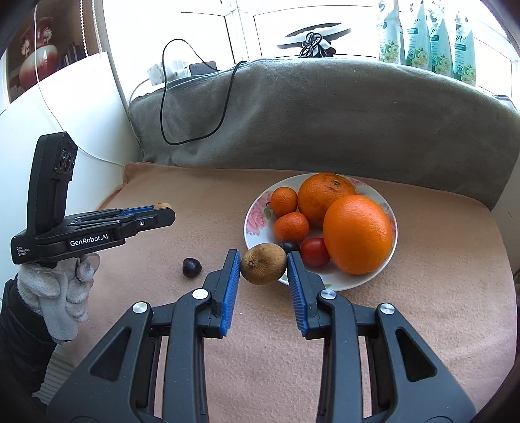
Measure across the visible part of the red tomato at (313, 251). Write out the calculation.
Physical span ≈ 3.3 cm
Edges: (308, 238), (320, 268)
Span in pixels = √((320 − 308)² + (268 − 238)²) = 32 px
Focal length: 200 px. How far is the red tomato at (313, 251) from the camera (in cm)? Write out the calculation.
Depth = focal length × physical span ÷ span in pixels = 200 × 3.3 ÷ 32 = 20.6 cm
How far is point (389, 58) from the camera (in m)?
0.26
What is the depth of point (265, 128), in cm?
27.7
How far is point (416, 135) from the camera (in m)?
0.20
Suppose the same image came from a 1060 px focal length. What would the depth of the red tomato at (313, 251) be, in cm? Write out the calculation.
Depth = focal length × physical span ÷ span in pixels = 1060 × 3.3 ÷ 32 = 109.3 cm
